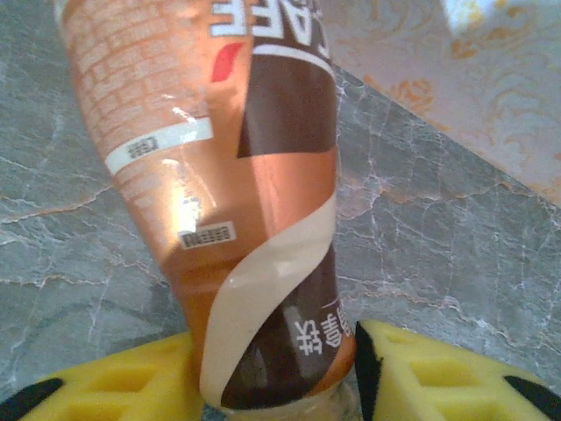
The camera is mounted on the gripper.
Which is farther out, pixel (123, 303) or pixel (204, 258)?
The farther one is pixel (123, 303).

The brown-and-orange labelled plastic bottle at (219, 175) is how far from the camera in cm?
The brown-and-orange labelled plastic bottle at (219, 175) sits about 6.2 cm away.

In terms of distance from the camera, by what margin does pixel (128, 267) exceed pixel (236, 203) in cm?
Just about 3.5 cm.

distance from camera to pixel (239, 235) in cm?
It's about 6.4 cm away.

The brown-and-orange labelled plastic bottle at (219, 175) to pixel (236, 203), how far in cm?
Straight line: 0.6 cm.

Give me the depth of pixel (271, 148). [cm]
The depth is 6.3 cm.

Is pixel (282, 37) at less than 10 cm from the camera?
Yep

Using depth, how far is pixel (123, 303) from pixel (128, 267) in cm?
They're about 1.0 cm apart.

